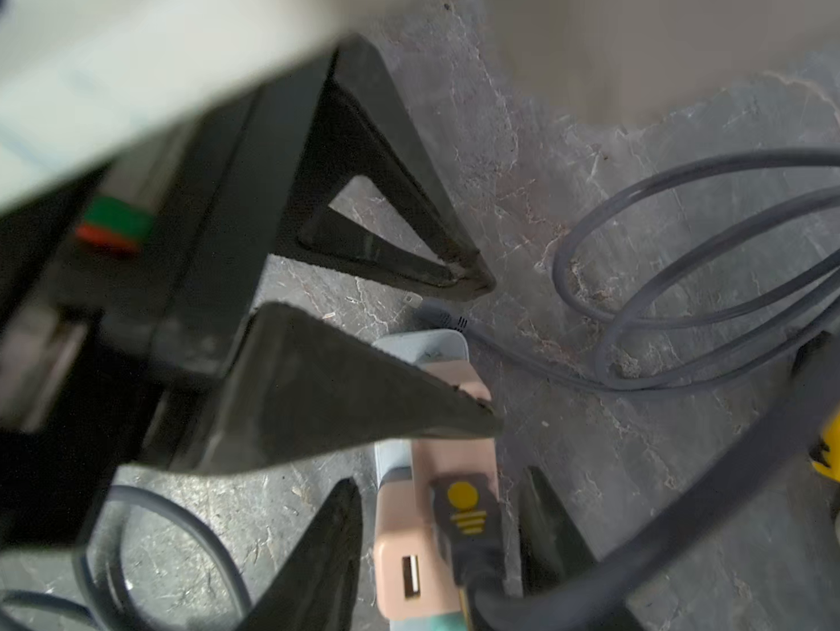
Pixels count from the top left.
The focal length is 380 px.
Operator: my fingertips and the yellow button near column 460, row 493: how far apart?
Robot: 1.1 cm
